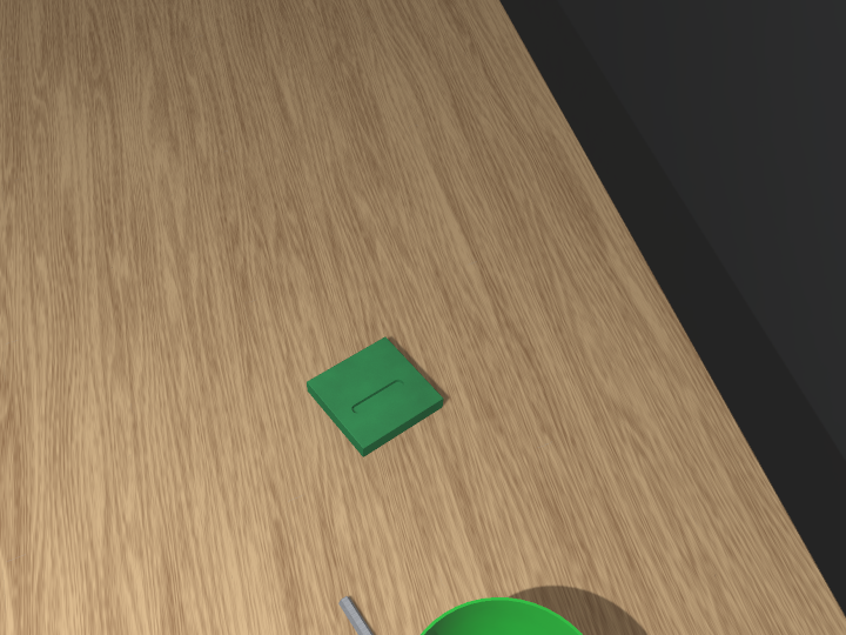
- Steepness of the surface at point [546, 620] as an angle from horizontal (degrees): 89
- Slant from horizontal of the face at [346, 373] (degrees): 0
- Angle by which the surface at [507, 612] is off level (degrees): 88
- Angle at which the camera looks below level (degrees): 50
